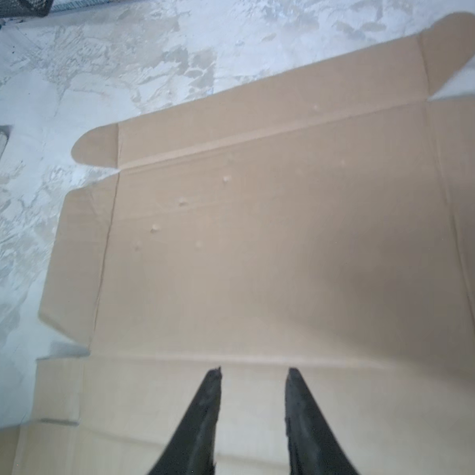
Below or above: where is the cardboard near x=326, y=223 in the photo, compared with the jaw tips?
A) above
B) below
A
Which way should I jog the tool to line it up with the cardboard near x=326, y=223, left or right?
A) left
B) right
B
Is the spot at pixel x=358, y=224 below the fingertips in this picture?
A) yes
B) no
B
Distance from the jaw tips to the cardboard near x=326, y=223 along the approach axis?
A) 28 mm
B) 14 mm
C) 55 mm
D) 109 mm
D
